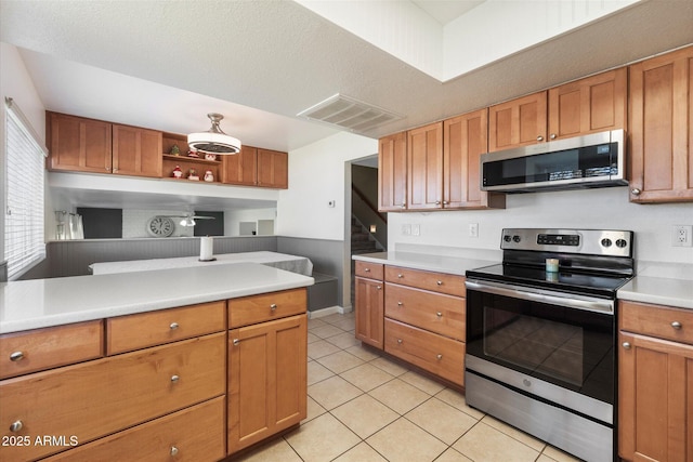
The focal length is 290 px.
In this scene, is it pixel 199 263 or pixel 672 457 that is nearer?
pixel 672 457

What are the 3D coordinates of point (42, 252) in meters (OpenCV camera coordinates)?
(-3.08, 0.22, 2.99)

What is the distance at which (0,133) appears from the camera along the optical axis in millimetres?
1644

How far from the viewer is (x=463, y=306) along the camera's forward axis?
2025mm

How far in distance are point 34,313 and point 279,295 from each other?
93cm

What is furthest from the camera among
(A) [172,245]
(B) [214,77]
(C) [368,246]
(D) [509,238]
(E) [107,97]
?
(C) [368,246]

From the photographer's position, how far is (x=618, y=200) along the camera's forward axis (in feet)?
6.15

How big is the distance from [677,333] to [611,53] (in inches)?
55.9

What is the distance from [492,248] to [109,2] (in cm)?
275

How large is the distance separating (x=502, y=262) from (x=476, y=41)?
60.1 inches

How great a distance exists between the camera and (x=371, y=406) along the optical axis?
2010mm

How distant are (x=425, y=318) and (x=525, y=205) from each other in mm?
1176

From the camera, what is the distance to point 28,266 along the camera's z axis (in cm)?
237

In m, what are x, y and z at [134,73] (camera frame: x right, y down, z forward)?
(-1.30, -0.97, 1.82)

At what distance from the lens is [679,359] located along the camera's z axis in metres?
1.25

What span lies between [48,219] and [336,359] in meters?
3.46

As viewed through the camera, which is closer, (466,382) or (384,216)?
(466,382)

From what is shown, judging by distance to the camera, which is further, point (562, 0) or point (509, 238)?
point (509, 238)

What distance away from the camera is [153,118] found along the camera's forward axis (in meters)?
3.46

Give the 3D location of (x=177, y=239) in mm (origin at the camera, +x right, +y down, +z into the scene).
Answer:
(-2416, 123, 4203)

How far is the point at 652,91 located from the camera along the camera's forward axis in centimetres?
159

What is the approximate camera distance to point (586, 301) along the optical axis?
4.78 ft

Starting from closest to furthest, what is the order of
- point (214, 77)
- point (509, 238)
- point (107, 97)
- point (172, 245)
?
point (214, 77), point (509, 238), point (107, 97), point (172, 245)
